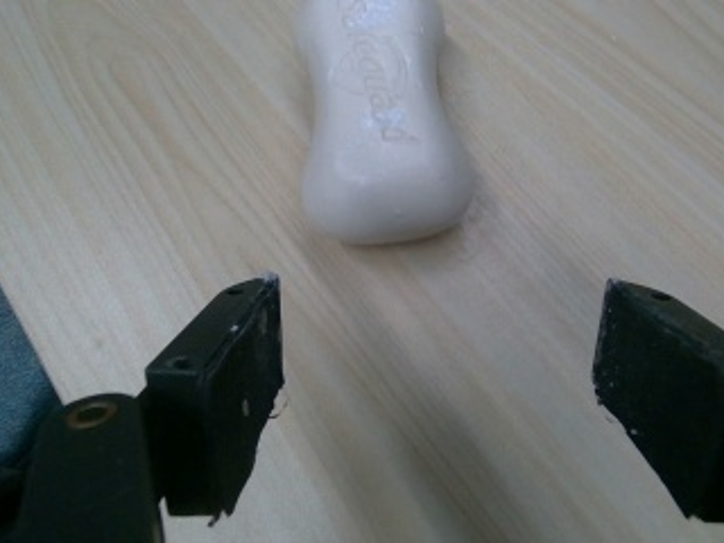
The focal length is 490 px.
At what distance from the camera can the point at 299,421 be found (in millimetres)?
145

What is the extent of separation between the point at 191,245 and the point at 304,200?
0.045 m

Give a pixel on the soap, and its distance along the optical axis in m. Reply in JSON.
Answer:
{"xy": [385, 111], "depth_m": 0.140}

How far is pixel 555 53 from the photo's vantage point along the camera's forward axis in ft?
0.592

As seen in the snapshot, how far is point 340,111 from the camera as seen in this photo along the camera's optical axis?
0.143 metres

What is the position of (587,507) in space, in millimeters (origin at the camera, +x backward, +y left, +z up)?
(-133, -63, -66)

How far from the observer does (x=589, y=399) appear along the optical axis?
142mm

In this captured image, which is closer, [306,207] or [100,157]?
[306,207]

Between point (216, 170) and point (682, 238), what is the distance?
15.9cm

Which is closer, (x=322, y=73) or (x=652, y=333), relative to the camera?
(x=652, y=333)

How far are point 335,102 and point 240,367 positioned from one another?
93mm

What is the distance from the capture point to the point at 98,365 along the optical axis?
0.154m

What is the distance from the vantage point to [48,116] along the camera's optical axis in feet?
0.605

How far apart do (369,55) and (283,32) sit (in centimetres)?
6.1

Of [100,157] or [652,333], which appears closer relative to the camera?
[652,333]

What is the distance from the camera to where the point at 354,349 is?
151 millimetres

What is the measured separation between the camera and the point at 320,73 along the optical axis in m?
0.150

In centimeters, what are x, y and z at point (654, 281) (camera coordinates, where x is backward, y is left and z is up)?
(-15.2, -9.4, -0.3)
